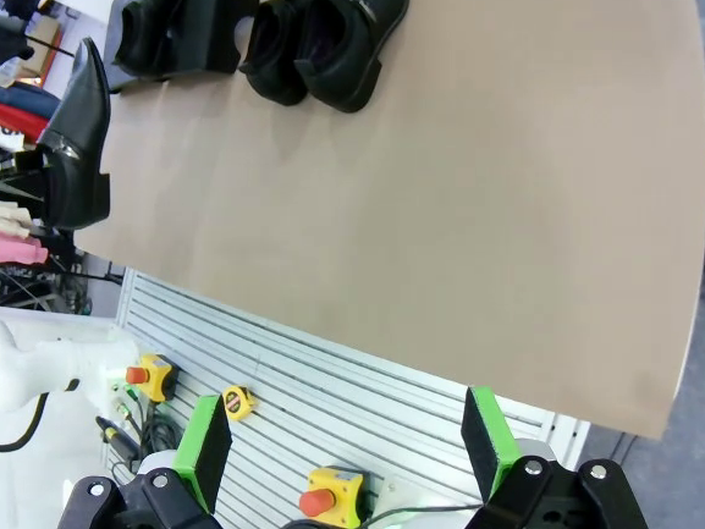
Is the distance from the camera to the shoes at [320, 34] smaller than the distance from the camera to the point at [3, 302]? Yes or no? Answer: Yes
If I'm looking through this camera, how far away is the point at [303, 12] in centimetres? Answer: 53.6 centimetres
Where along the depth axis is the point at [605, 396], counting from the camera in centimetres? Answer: 34.8 centimetres
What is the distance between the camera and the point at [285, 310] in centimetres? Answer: 55.8 centimetres
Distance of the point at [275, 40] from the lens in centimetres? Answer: 52.3 centimetres
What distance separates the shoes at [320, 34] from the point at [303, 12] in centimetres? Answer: 8.4 centimetres
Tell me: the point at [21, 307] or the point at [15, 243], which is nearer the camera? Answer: The point at [15, 243]
